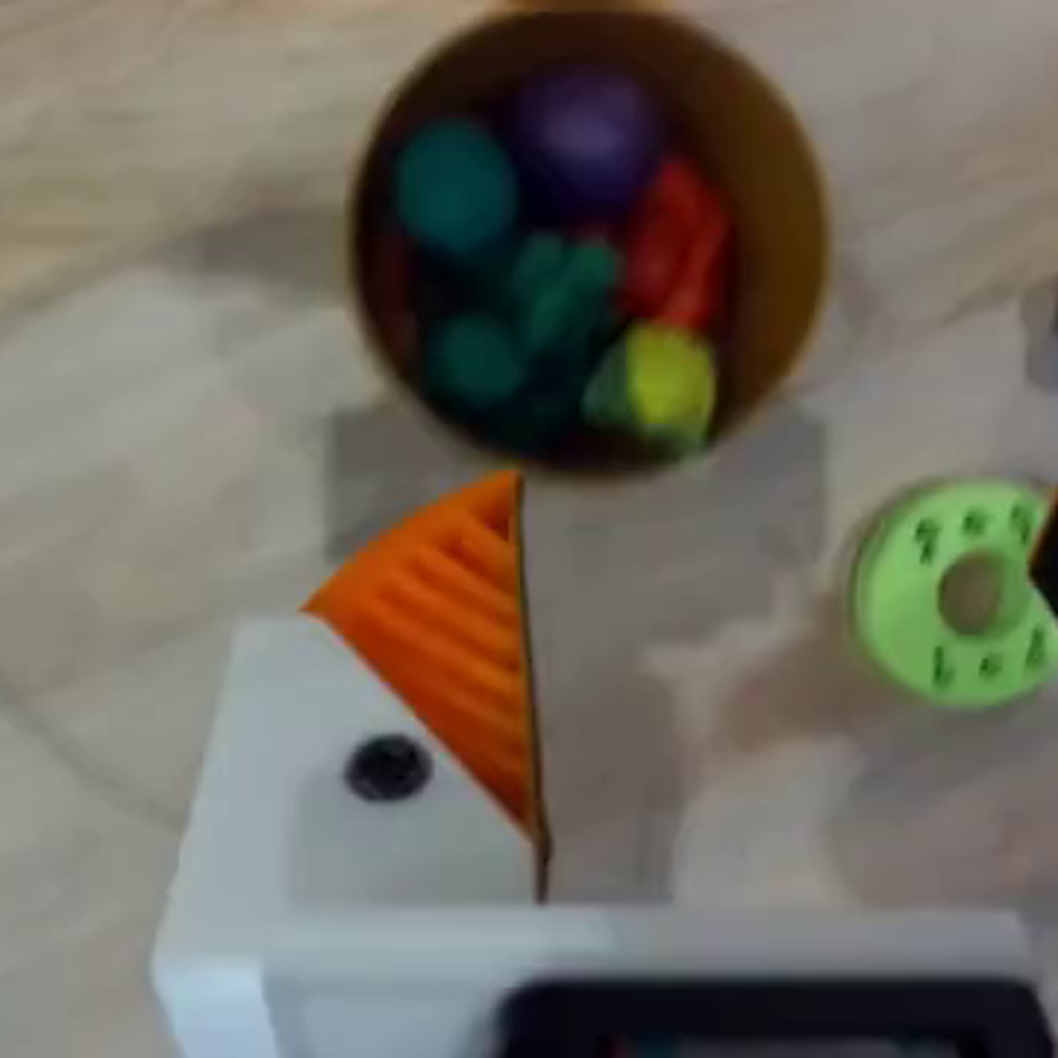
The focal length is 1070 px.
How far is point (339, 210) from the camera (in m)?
0.404
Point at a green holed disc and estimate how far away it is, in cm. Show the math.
Position in the image: (953, 618)
Edge pixels: (937, 484), (968, 709)
Span in the image = √((968 − 937)² + (709 − 484)²) = 227 px
Actual span ≈ 8.9 cm
Depth = focal length × actual span ÷ span in the image = 1070 × 8.9 ÷ 227 = 42.0 cm
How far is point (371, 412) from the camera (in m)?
0.405
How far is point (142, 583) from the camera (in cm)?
39.7
